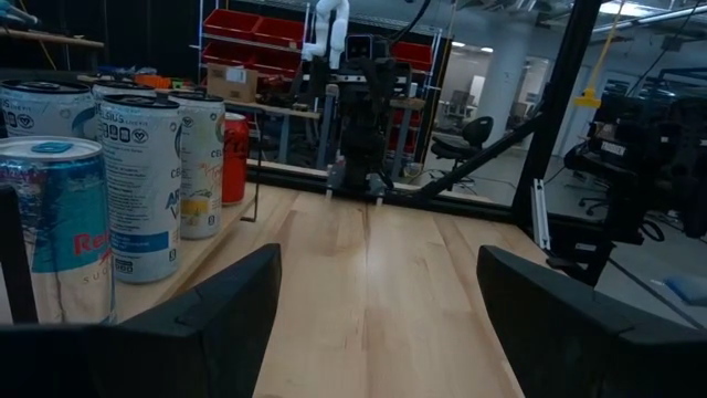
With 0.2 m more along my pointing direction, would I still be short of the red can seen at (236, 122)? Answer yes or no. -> Yes.
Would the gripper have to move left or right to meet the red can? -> Left.
